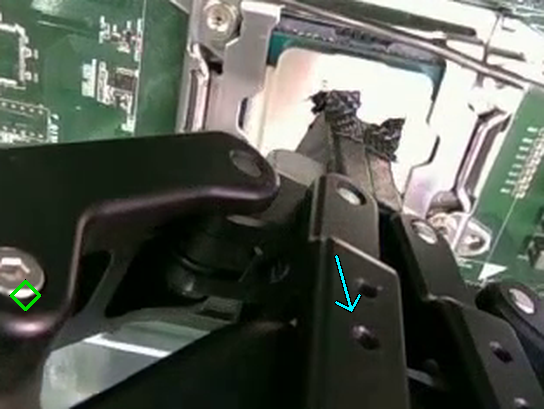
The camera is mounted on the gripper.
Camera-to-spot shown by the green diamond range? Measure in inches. 2.8 in
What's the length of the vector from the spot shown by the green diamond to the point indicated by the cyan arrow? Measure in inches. 1.5 in
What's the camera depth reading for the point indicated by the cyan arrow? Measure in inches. 3.4 in
